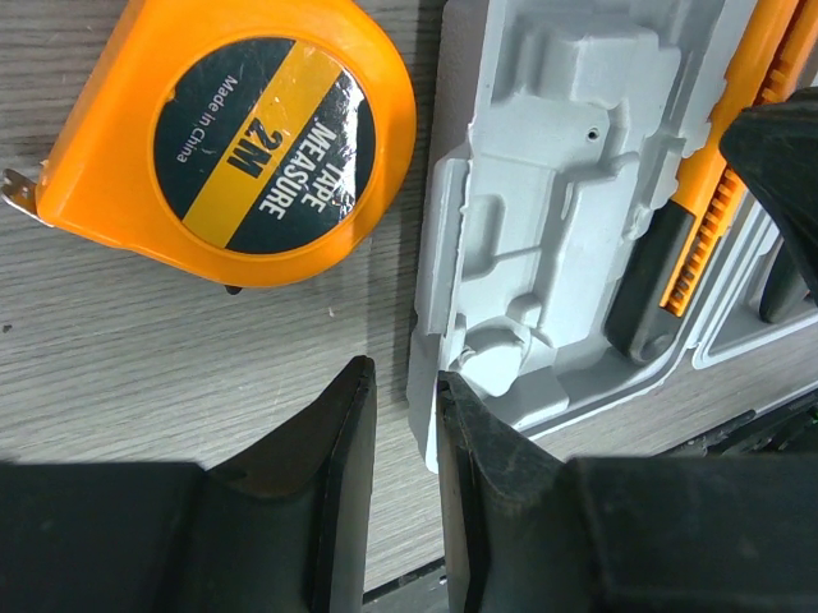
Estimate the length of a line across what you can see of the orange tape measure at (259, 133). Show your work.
Real size ≈ 5.8 cm
Opposite edges: (91, 77), (400, 181)
Size in the image = √((400 − 91)² + (181 − 77)²) = 326 px
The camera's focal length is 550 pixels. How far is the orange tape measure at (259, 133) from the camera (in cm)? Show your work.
Depth = focal length × real size / size in the image = 550 × 5.8 / 326 = 9.8 cm
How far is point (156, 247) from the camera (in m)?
0.100
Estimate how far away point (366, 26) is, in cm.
9.7
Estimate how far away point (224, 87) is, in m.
0.091
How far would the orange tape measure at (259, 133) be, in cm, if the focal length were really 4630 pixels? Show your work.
Depth = focal length × real size / size in the image = 4630 × 5.8 / 326 = 82.4 cm
